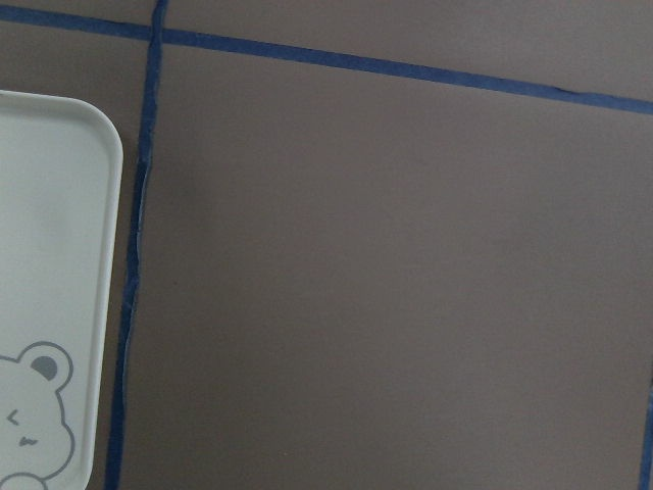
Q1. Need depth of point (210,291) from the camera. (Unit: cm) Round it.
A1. about 32 centimetres

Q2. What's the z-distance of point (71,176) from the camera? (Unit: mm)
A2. about 307 millimetres

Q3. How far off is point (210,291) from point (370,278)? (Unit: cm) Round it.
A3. about 11 centimetres

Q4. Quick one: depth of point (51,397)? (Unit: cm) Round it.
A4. about 31 centimetres

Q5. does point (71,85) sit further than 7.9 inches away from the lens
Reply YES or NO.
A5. YES

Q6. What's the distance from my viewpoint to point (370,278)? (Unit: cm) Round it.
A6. about 34 centimetres

